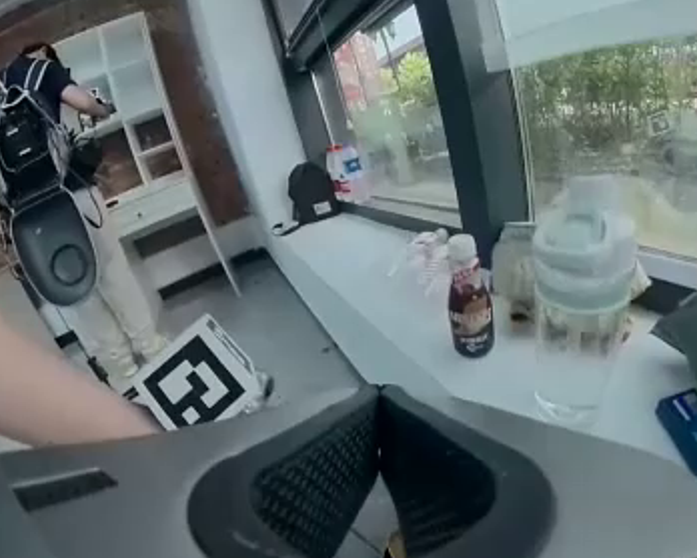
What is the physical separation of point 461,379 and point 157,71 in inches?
91.25

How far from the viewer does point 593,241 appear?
157mm

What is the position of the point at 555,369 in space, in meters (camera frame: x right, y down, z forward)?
(0.186, 0.088, 0.238)

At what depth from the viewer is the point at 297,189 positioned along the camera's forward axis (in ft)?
3.984

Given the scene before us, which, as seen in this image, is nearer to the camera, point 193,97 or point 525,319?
point 525,319

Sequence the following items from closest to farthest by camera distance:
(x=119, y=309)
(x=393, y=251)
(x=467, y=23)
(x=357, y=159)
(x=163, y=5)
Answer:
(x=467, y=23), (x=393, y=251), (x=357, y=159), (x=119, y=309), (x=163, y=5)

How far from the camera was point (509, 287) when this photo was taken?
1.425ft

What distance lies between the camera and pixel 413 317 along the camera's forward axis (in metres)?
0.512

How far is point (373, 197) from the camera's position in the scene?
1.115m

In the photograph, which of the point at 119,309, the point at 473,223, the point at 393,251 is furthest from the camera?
the point at 119,309

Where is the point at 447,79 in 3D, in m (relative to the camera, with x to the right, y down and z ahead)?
(0.158, -0.324, 0.406)

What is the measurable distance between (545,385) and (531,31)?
0.517 metres

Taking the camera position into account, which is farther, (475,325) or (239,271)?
(239,271)

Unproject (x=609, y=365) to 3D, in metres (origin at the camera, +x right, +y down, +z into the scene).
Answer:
(0.230, 0.086, 0.213)

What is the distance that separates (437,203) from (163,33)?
239.2 cm

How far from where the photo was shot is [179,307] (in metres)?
2.017

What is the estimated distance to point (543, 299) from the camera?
8.39 inches

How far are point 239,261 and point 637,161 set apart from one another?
2.436 meters

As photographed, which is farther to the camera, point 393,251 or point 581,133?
point 393,251

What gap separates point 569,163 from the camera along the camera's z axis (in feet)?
1.362

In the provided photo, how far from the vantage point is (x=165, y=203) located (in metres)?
1.507

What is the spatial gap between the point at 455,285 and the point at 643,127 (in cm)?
36.6

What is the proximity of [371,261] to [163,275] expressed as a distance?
204.1cm
